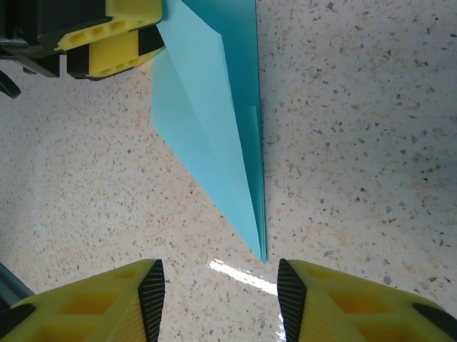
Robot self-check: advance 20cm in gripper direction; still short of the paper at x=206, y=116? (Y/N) N.
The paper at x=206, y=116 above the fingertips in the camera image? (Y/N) Y.
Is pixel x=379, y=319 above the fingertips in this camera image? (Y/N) N.
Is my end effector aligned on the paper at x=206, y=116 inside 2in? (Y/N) Y.
